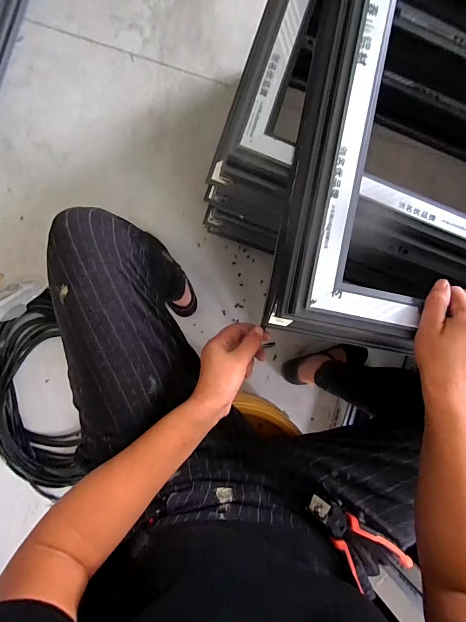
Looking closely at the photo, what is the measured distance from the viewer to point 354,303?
37.6 centimetres

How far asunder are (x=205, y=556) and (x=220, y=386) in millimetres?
156

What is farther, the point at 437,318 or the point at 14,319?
the point at 14,319

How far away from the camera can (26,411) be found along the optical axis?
0.826 m

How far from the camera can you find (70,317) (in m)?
0.383

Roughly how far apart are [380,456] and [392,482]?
35mm

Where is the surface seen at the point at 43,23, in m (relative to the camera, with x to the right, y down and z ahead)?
(-0.495, -0.750, 0.841)

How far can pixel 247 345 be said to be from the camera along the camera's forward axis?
15.74 inches

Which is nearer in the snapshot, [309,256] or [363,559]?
[309,256]

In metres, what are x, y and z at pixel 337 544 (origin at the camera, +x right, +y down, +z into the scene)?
(0.132, 0.295, 0.407)

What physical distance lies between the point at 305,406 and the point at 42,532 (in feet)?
2.401

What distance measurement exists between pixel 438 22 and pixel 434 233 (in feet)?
1.535

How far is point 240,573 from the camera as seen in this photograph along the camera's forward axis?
291 mm

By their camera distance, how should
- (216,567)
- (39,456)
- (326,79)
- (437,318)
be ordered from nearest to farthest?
(216,567) → (437,318) → (326,79) → (39,456)

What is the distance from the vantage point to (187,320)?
2.901ft

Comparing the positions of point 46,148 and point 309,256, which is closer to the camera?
point 309,256

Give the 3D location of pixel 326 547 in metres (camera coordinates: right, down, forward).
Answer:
(0.113, 0.287, 0.392)

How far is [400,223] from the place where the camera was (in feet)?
1.586

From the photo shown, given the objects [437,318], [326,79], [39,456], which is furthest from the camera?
[39,456]

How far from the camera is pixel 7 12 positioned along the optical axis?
789mm

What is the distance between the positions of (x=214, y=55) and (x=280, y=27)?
567 mm

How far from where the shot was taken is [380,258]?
598 mm

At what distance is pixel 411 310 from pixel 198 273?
24.25 inches
